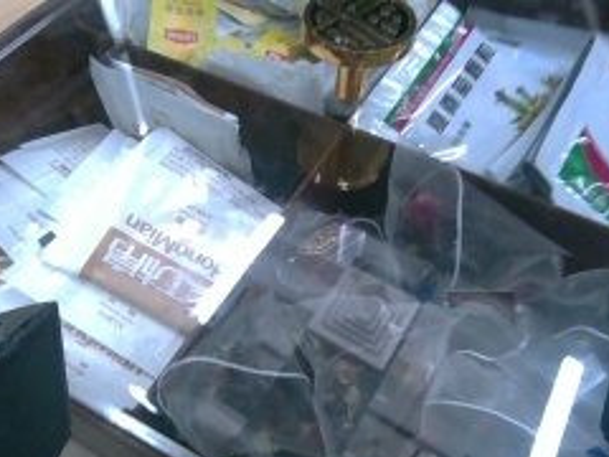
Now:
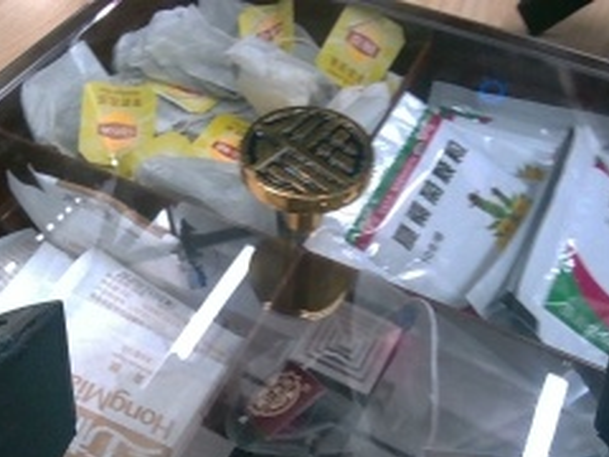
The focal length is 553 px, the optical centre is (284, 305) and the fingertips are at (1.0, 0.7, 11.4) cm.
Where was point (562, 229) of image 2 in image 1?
[577, 116]
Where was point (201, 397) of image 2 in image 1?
[252, 251]
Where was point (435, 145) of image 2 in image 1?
[467, 47]
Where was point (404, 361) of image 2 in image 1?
[432, 218]
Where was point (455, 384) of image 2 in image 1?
[475, 232]
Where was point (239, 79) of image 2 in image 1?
out of view
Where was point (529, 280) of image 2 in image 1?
[545, 155]
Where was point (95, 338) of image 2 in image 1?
[163, 197]
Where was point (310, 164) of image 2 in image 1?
[363, 27]
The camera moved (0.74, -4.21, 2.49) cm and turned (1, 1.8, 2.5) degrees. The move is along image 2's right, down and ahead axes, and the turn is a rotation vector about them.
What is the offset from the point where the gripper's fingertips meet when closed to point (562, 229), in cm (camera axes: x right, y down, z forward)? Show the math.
In image 1: (577, 116)
Lens distortion: small
Without the rotation = (577, 116) rotated by (-1, -1.8, -2.5) degrees = (545, 118)
Disparity in y = 118 - 229 = -111 px
Pixels from centre = 118 - 305 = -187 px
Depth = (focal length * move down - pixels from centre * move ahead) / disparity = (553 * (-4.21) - (-187) * 2.49) / (-111) = (-2328.13 - (-465.63)) / (-111) = -1862.5 / (-111) = 16.8 cm
Right of the camera = (x - centre x) * depth / focal length = (562 - 284) * 16.8 / 553 = 8.4 cm
Down from the camera = (y - centre y) * depth / focal length = (229 - 305) * 16.8 / 553 = -2.3 cm
From the fingertips = (right, down, depth) - fingertips = (8.4, -2.3, 16.8) - (1.0, 0.7, 11.4) = (7.4, -3.0, 5.4) cm
Between the fingers? no
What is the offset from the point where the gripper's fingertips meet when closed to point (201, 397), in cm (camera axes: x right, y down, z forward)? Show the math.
In image 1: (252, 251)
Lens distortion: small
Without the rotation = (252, 251) rotated by (-1, -1.8, -2.5) degrees = (232, 262)
Disparity in y = 262 - 397 = -135 px
Pixels from centre = 262 - 305 = -43 px
Depth = (focal length * move down - pixels from centre * move ahead) / disparity = (553 * (-4.21) - (-43) * 2.49) / (-135) = (-2328.13 - (-107.07)) / (-135) = -2221.06 / (-135) = 16.5 cm
Right of the camera = (x - centre x) * depth / focal length = (201 - 284) * 16.5 / 553 = -2.5 cm
Down from the camera = (y - centre y) * depth / focal length = (397 - 305) * 16.5 / 553 = 2.7 cm
From the fingertips = (right, down, depth) - fingertips = (-2.5, 2.7, 16.5) - (1.0, 0.7, 11.4) = (-3.5, 2.0, 5.1) cm
Between the fingers? no
